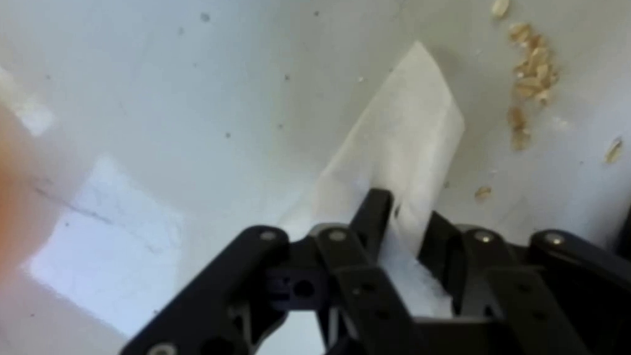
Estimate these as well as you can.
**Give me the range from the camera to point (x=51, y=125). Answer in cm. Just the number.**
13.4

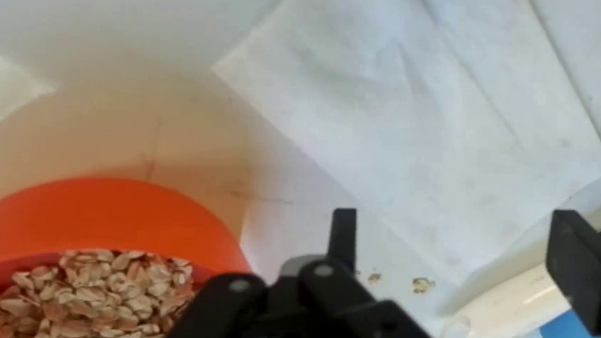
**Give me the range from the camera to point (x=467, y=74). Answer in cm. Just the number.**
19.1

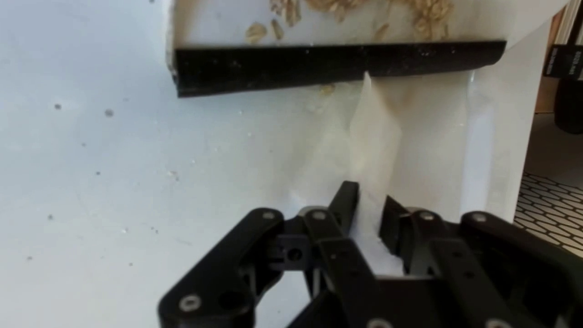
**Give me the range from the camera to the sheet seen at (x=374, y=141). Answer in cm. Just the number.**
16.2

